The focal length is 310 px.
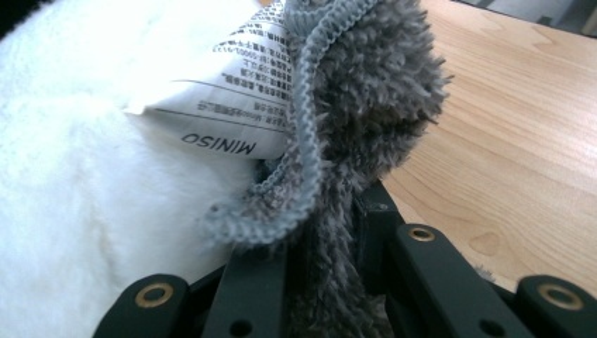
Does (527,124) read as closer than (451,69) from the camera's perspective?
Yes

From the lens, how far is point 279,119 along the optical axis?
0.274ft

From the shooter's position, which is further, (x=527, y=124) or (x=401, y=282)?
(x=527, y=124)

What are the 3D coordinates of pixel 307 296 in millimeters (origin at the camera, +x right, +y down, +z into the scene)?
(3, 33, 79)

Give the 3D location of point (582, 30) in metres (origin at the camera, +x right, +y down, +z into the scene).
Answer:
(1.036, -0.505, 1.113)

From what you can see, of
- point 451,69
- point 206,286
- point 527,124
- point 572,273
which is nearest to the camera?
point 206,286

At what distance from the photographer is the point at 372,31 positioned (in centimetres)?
7.8

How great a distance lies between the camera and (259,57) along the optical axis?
0.257ft

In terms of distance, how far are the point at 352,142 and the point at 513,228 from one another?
12.7cm

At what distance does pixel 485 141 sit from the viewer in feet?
0.618

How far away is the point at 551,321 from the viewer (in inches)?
2.01

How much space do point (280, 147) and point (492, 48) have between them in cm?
23.0

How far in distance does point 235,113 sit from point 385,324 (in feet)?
0.223

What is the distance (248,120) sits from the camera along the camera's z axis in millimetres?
81

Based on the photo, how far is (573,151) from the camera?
0.175 meters

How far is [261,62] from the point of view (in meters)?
0.079

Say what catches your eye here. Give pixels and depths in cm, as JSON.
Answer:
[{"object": "white printed label", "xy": [240, 90], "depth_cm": 7.8}]

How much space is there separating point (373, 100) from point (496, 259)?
0.123 m
